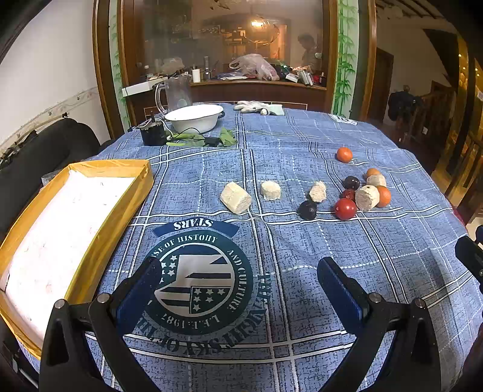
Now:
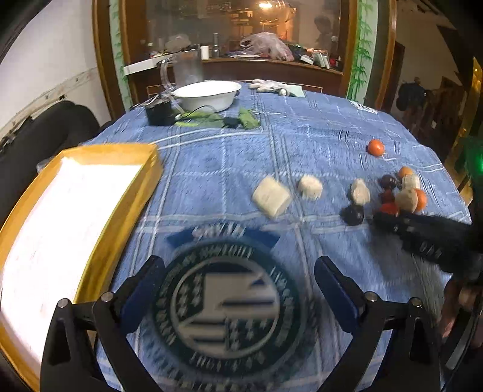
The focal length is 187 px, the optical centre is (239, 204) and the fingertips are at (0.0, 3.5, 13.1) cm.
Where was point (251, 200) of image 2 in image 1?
[219, 201]
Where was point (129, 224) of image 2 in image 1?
[124, 221]
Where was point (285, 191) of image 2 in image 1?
[245, 193]
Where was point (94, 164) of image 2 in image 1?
[97, 176]
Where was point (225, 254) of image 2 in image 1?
[195, 241]
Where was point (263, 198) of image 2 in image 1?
[226, 198]
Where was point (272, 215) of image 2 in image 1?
[233, 211]
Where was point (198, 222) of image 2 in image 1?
[178, 218]
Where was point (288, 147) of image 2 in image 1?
[255, 159]
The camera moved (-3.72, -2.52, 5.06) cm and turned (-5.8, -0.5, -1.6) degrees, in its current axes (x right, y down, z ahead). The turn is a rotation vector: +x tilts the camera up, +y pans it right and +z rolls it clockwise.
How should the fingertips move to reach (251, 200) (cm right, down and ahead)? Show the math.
Same point in image 1: (219, 201)
Lens distortion: small
Without the rotation = (219, 201) rotated by (5.8, 0.5, 1.6) degrees = (221, 181)
Disparity in x = 221 - 251 = -30 px
Pixels from centre = 221 - 239 = -18 px
Depth = (focal length × move right - pixels from centre × move ahead) / disparity = (187 × (-3.72) - (-18) × 5.06) / (-30) = (-695.64 - (-91.08)) / (-30) = -604.56 / (-30) = 20.2 cm
Right of the camera = (x - centre x) × depth / focal length = (251 - 239) × 20.2 / 187 = 1.3 cm
Down from the camera = (y - centre y) × depth / focal length = (200 - 204) × 20.2 / 187 = -0.4 cm
From the fingertips = (right, down, depth) - fingertips = (1.3, -0.4, 20.2) - (0.0, 3.5, 13.1) = (1.3, -3.9, 7.1) cm
Would the fingertips close on that exact spot? no
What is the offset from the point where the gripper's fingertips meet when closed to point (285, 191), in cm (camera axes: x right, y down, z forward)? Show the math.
Same point in image 1: (245, 193)
Lens distortion: small
Without the rotation = (245, 193) rotated by (5.8, 0.5, 1.6) degrees = (247, 174)
Disparity in x = 247 - 285 = -38 px
Pixels from centre = 247 - 239 = 8 px
Depth = (focal length × move right - pixels from centre × move ahead) / disparity = (187 × (-3.72) - 8 × 5.06) / (-38) = (-695.64 - 40.48) / (-38) = -736.12 / (-38) = 19.4 cm
Right of the camera = (x - centre x) × depth / focal length = (285 - 239) × 19.4 / 187 = 4.8 cm
Down from the camera = (y - centre y) × depth / focal length = (191 - 204) × 19.4 / 187 = -1.3 cm
From the fingertips = (right, down, depth) - fingertips = (4.8, -1.3, 19.4) - (0.0, 3.5, 13.1) = (4.8, -4.8, 6.3) cm
Would the fingertips close on that exact spot? no
